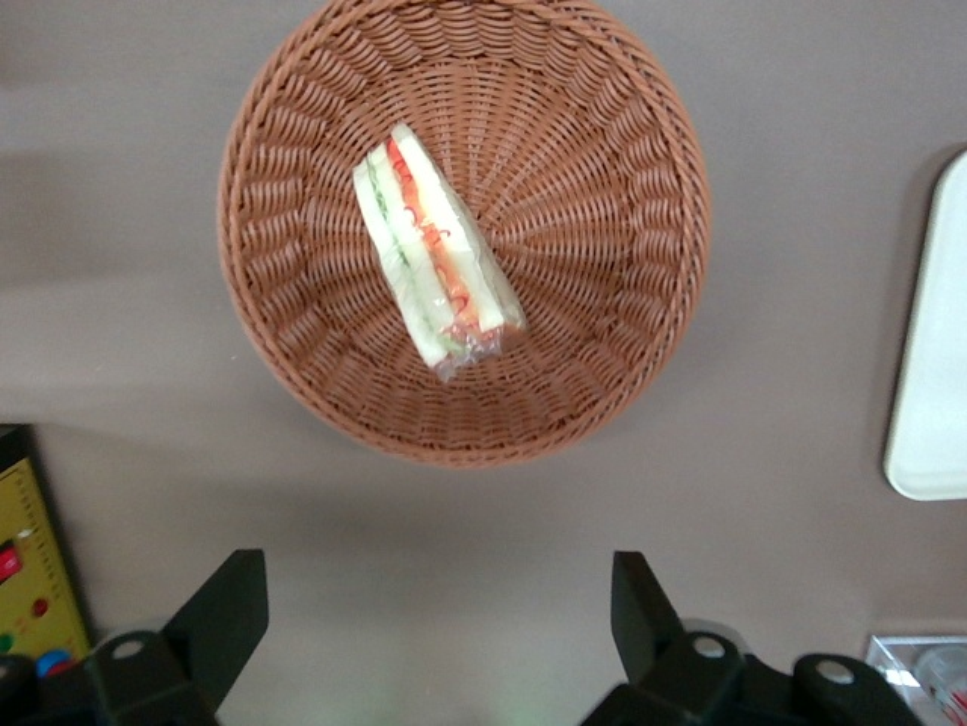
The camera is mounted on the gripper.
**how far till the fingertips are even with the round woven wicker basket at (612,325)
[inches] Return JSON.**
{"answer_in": 9.7}

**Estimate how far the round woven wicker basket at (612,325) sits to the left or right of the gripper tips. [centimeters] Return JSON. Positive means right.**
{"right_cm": 9.9}

